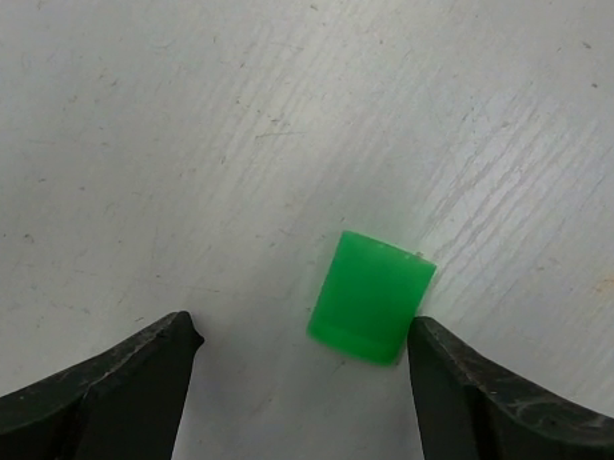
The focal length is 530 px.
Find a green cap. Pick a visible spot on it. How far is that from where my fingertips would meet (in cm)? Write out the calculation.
Where the fingertips would meet: at (298, 328), depth ≈ 14.9 cm
Green cap: at (375, 283), depth ≈ 14.6 cm
Ahead = object depth − fingertip depth = 14.6 − 14.9 = -0.3 cm
Right of the fingertips ≈ 2.2 cm
Down from the fingertips ≈ -1.3 cm
Total distance = √(ahead² + right² + down²) = √((-0.3)² + 2.2² + (-1.3)²) = 2.6 cm
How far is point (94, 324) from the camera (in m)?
0.152
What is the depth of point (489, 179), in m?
0.144
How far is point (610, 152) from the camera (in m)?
0.143
